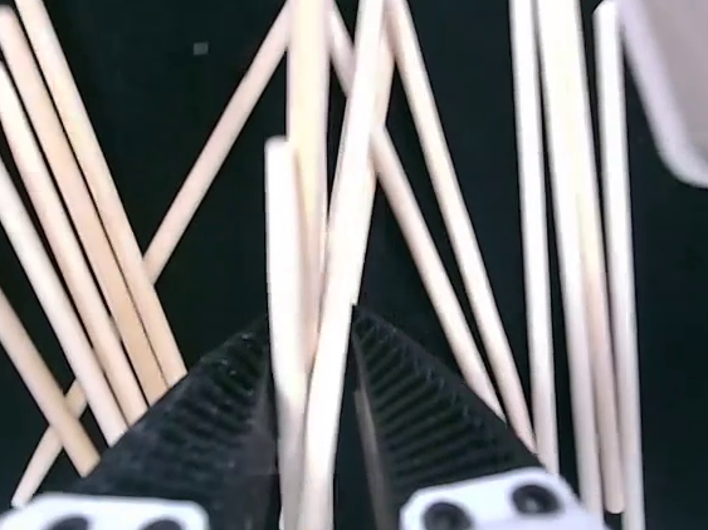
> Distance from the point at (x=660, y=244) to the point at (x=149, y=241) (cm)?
14.5 centimeters
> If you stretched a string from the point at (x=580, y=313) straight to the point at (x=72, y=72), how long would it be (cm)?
15.1 centimeters
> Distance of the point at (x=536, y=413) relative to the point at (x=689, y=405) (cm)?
4.9 centimeters
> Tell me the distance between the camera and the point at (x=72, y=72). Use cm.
14.5 centimeters
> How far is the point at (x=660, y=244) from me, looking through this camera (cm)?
16.5 centimeters
